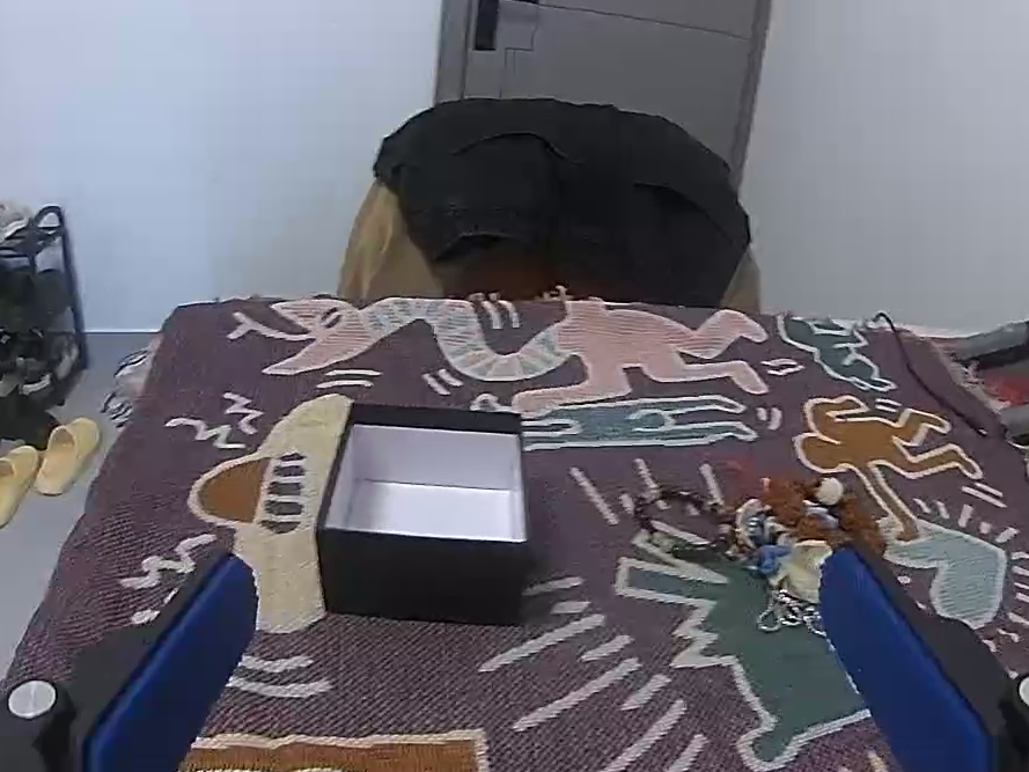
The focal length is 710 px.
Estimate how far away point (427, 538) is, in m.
0.321
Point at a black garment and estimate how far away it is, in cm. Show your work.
Position in the image: (639, 217)
Opposite edges: (377, 157), (749, 230)
Size in pixels = sqrt((749 - 377)^2 + (230 - 157)^2) = 379 px
Real size: about 47.6 cm
Depth = focal length * real size / size in pixels = 710 * 47.6 / 379 = 89.2 cm
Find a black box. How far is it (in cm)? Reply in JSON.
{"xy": [413, 483], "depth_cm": 44.4}
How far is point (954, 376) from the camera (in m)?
0.669
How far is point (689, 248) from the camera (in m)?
0.856
